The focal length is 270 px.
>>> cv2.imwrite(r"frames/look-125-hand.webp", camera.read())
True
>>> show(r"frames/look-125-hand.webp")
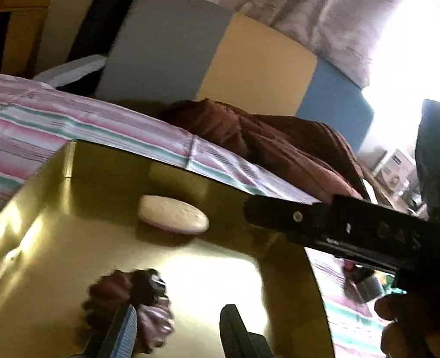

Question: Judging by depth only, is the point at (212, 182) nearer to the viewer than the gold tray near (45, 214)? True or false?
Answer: false

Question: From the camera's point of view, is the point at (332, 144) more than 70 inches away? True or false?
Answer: false

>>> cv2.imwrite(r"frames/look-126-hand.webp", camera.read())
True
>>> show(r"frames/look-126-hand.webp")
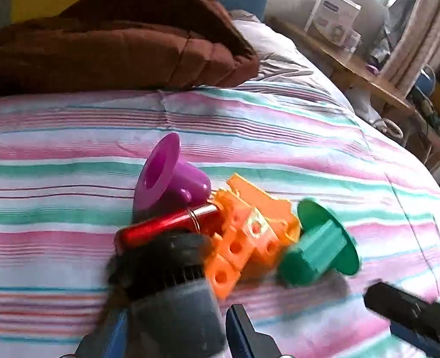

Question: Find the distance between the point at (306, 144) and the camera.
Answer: 12.6 inches

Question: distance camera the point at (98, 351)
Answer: 2.7 inches

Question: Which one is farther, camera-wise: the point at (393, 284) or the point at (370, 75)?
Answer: the point at (370, 75)

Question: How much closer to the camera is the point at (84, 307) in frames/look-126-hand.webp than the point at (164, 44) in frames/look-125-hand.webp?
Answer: 30.9 inches

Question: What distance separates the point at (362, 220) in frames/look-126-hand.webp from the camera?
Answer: 10.5 inches

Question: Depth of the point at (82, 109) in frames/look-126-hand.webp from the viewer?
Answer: 9.3 inches

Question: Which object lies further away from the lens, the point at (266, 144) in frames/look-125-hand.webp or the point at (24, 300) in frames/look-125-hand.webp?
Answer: the point at (266, 144) in frames/look-125-hand.webp

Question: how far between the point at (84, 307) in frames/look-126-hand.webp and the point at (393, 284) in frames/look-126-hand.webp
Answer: 11.1 inches

